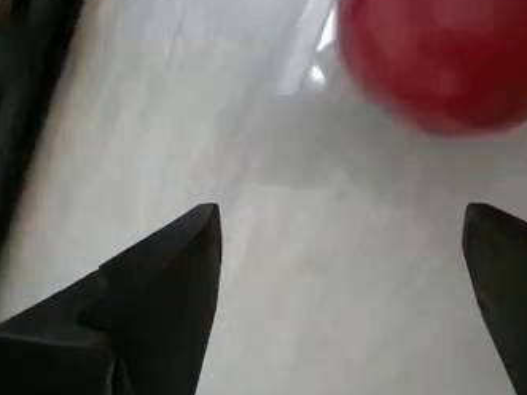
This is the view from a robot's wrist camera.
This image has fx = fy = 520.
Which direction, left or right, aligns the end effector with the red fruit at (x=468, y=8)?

Right, as far as I can tell.

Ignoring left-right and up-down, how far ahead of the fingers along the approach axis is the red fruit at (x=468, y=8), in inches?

Roughly 1.1 in ahead of the tips.

